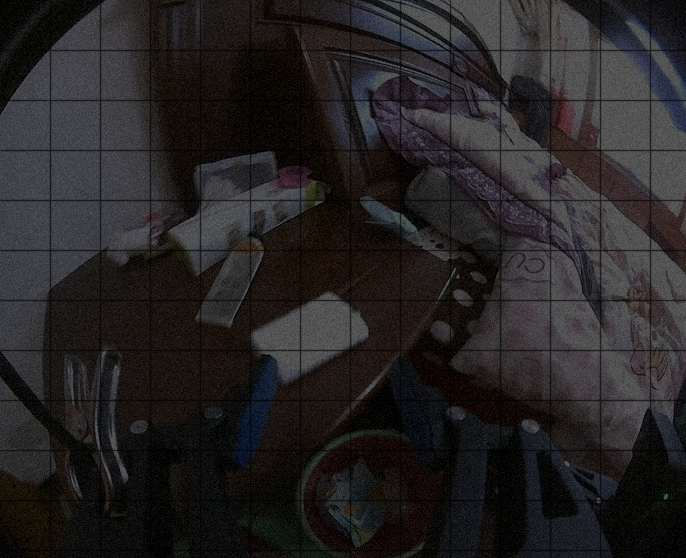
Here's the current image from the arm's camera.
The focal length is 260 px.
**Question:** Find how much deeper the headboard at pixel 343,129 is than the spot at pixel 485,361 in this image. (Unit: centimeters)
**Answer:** Roughly 7.9 cm.

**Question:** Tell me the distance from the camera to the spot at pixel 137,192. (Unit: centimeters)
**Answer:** Roughly 30.2 cm.

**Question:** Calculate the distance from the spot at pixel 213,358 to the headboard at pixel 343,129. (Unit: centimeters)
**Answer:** Roughly 33.1 cm.

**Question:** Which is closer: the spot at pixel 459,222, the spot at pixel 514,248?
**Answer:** The spot at pixel 514,248.

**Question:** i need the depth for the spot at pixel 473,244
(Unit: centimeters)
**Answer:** Roughly 37.6 cm.

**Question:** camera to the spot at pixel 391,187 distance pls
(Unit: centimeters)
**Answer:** Roughly 41.1 cm.

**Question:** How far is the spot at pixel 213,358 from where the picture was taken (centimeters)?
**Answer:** Roughly 18.7 cm.

